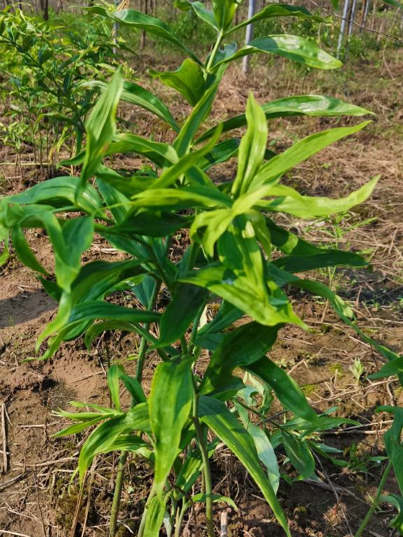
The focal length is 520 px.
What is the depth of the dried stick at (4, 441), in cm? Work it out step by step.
Endpoints: (3, 402), (6, 472)
True span ≈ 26.8 cm
Apparent span = sqrt((6 - 3)^2 + (472 - 402)^2) = 70 px
Depth = focal length * true span / apparent span = 520 * 26.8 / 70 = 199.1 cm
